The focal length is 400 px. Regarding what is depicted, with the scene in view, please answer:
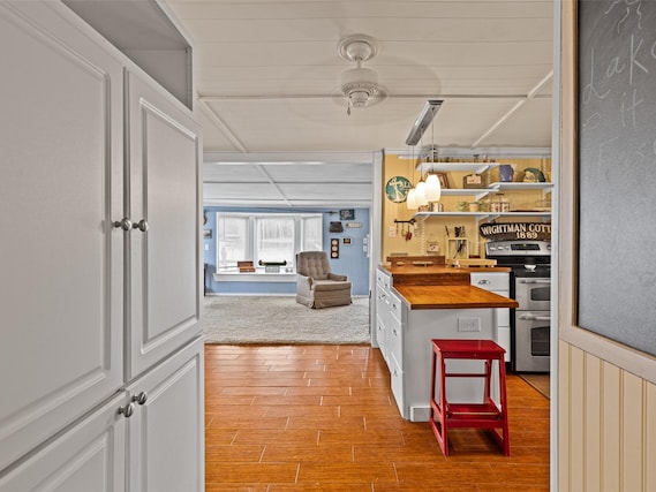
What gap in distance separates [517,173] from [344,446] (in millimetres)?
3652

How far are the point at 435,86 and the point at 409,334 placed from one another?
1761 millimetres

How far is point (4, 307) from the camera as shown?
2.21 feet

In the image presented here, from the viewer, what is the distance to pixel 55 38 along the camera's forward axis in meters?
0.78

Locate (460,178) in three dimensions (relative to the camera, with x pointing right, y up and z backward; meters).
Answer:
(1.57, 0.80, -4.61)

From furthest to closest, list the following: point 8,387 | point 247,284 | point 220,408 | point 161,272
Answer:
point 247,284
point 220,408
point 161,272
point 8,387

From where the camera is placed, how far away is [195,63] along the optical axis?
5.04ft

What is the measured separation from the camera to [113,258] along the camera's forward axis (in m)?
0.97

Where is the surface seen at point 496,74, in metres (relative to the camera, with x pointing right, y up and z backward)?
(1.12, 1.14, -2.59)

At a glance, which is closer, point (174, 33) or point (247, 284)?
point (174, 33)

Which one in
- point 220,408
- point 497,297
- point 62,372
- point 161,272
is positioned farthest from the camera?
point 220,408

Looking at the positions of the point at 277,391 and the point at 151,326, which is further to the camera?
the point at 277,391

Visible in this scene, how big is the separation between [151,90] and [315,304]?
6673 mm

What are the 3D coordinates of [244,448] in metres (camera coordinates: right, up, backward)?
(-0.49, -1.21, -2.37)

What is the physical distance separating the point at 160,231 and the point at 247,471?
156 cm

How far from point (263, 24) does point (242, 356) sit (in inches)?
130

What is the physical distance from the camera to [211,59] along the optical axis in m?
2.45

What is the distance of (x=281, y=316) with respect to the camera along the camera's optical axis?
6.75 meters

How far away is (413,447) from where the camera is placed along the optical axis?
2.35 m

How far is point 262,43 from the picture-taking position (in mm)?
2250

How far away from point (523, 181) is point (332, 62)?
9.87 ft

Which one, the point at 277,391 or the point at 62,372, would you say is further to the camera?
the point at 277,391

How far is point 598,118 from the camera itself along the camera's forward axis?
2.97ft
